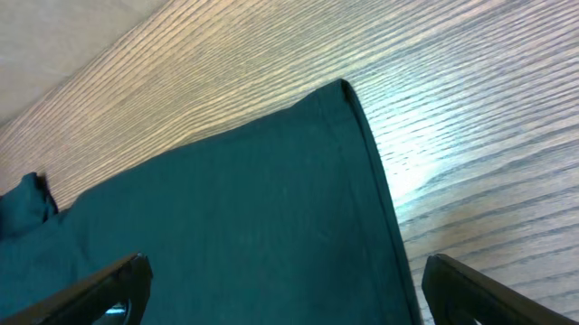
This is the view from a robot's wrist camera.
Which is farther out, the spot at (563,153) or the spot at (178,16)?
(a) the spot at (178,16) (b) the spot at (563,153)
(a) the spot at (178,16)

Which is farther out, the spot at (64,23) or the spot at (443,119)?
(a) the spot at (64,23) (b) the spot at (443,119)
(a) the spot at (64,23)

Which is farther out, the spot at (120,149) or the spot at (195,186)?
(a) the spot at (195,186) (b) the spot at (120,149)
(b) the spot at (120,149)

